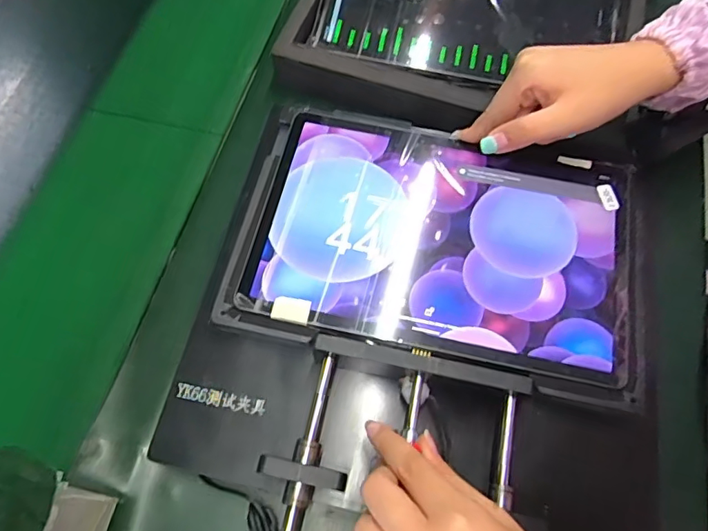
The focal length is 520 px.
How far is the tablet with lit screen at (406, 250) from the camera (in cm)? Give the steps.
Opposite edges: (264, 205), (627, 280)
Physical size ≈ 26.1 cm
Size in the image = √((627 - 264)² + (280 - 205)²) = 371 px
Depth = focal length · physical size / size in the image = 520 · 26.1 / 371 = 36.6 cm
